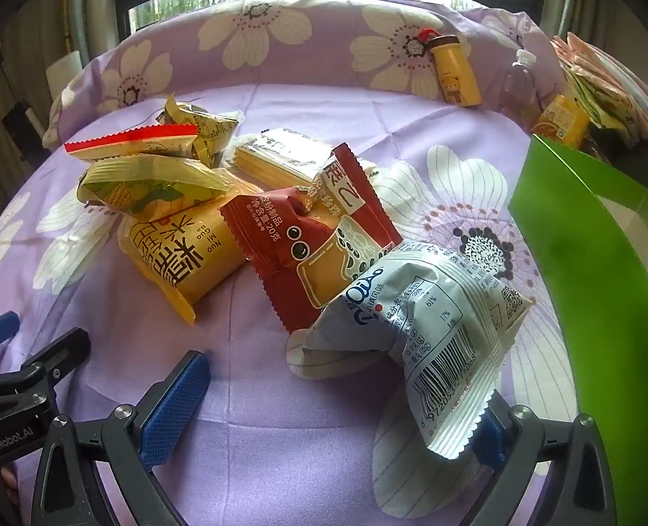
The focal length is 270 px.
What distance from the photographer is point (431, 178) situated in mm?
194

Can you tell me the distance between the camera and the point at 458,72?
0.339 m

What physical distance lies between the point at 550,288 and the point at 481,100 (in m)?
0.415

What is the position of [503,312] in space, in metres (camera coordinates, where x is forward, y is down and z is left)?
(0.075, 0.016, -0.060)

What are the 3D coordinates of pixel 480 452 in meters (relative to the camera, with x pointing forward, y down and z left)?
(0.062, 0.062, -0.053)

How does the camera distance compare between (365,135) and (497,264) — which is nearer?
(497,264)

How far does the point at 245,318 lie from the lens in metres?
0.117

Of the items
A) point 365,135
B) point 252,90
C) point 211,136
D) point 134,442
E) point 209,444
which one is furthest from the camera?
point 252,90

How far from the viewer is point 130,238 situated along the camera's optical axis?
0.390 feet

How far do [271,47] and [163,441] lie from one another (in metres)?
0.545

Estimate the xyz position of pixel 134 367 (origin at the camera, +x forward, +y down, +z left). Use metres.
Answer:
(0.097, 0.047, 0.089)

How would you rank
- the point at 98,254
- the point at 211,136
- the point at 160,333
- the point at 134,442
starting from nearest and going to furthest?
the point at 134,442 → the point at 160,333 → the point at 98,254 → the point at 211,136

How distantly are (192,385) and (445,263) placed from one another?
0.101 m

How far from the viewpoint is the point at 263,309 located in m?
0.120

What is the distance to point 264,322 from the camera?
0.381 ft

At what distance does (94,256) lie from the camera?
138 millimetres

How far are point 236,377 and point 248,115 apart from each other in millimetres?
280

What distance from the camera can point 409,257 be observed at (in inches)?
3.37

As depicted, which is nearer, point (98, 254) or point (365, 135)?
point (98, 254)

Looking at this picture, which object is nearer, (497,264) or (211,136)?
(497,264)

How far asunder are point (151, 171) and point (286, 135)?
0.415 ft

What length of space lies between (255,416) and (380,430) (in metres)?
0.047

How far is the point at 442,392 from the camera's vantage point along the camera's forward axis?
0.223ft
